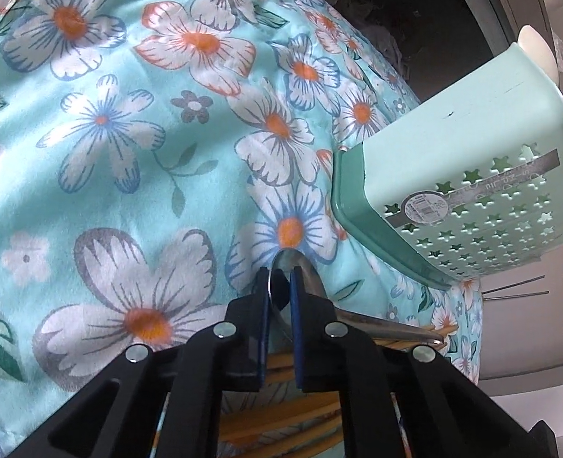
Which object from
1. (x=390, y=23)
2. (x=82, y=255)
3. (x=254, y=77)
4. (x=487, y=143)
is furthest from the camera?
(x=390, y=23)

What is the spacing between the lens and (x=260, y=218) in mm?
121

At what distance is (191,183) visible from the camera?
103mm

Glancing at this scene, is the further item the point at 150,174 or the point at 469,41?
the point at 469,41

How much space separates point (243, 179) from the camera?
0.118 m

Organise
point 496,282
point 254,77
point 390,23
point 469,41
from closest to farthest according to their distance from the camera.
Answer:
point 254,77
point 469,41
point 390,23
point 496,282

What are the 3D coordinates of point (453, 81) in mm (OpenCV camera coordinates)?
(341, -281, 424)

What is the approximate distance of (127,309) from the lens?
0.081 metres

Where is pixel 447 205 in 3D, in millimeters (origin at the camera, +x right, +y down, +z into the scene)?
(88, -11, 131)

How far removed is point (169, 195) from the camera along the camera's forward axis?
0.097m

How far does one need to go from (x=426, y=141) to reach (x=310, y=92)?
8.6 cm

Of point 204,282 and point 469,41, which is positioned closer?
point 204,282

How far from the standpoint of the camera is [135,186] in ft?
0.291

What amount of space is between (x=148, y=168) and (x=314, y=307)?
0.250 ft

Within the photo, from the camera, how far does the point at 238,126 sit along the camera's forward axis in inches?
4.82

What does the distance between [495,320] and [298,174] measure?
2.601 metres

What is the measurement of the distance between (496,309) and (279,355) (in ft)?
8.563

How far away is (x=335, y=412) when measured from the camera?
13.0cm

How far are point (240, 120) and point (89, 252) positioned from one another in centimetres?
8.6

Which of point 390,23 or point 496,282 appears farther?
point 496,282

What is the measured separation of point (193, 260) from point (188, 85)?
0.241ft

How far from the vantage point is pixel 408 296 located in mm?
194

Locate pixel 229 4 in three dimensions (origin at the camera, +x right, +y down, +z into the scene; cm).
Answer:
(-3.3, -13.8, 13.3)
